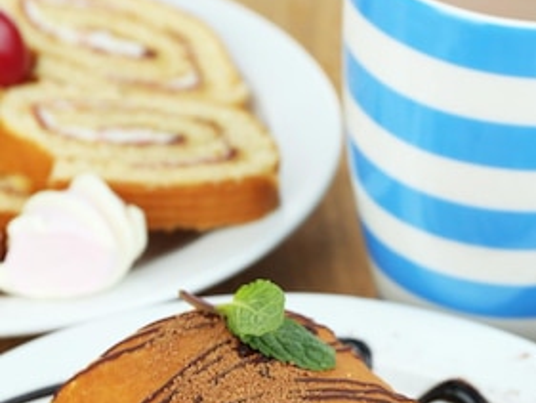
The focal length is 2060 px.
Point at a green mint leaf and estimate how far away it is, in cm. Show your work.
Pixel: (269, 325)
Edges: (180, 293), (334, 363)
Span in pixels = √((334 - 180)² + (363 - 293)²) = 169 px
Actual span ≈ 3.6 cm
Depth = focal length · actual span / span in pixels = 2060 · 3.6 / 169 = 43.9 cm
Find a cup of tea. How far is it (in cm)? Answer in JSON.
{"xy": [535, 83], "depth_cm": 43.7}
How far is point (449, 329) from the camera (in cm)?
47.5
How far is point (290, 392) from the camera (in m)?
0.42
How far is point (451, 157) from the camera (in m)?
0.45
